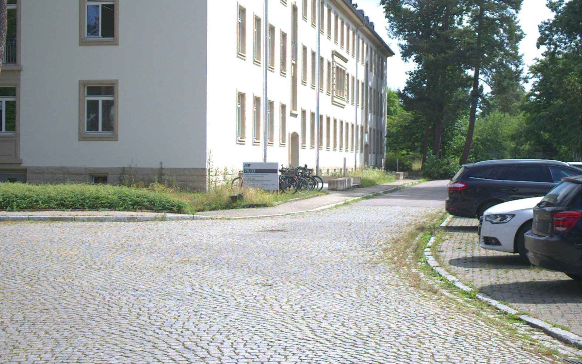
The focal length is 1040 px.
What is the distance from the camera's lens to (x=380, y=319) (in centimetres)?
1004

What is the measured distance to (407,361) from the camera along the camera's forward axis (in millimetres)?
7994

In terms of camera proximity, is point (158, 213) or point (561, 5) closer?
point (158, 213)

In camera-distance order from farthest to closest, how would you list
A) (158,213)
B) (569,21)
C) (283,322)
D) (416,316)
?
(569,21)
(158,213)
(416,316)
(283,322)

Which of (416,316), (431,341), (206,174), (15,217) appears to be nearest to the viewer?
(431,341)

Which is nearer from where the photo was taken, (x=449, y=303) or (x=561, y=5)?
(x=449, y=303)

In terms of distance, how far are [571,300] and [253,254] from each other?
19.2ft

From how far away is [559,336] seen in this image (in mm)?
9791

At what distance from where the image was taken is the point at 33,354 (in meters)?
8.02

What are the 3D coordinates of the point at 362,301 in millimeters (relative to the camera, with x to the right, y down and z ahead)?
(779, 1301, 11101)

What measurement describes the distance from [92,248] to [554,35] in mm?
52209

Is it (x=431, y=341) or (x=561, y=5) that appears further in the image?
(x=561, y=5)

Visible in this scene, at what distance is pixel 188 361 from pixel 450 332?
9.09 feet

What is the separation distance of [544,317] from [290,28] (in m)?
41.4

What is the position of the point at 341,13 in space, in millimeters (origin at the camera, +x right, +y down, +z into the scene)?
(3376, -10613, 67260)

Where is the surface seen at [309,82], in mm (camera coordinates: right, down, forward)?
(1111, -5144, 56505)

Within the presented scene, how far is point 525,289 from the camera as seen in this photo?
12767 millimetres

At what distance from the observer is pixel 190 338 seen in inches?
338

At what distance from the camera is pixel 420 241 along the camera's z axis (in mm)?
19204

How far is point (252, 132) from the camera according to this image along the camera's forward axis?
4374 centimetres

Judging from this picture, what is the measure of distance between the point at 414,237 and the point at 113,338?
1165cm

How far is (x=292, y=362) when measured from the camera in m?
7.66

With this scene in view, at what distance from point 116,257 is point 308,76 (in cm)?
4163
